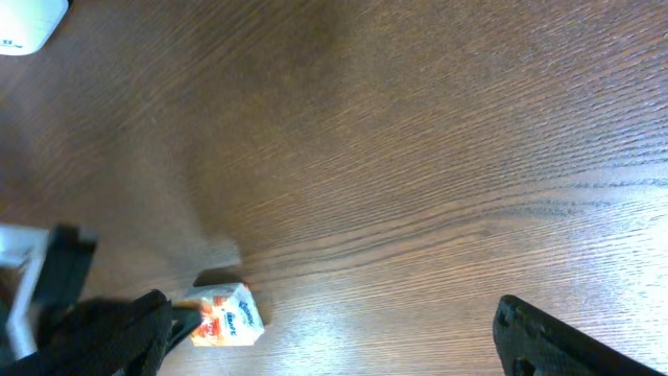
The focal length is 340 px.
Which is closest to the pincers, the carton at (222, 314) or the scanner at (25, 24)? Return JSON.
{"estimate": "carton"}

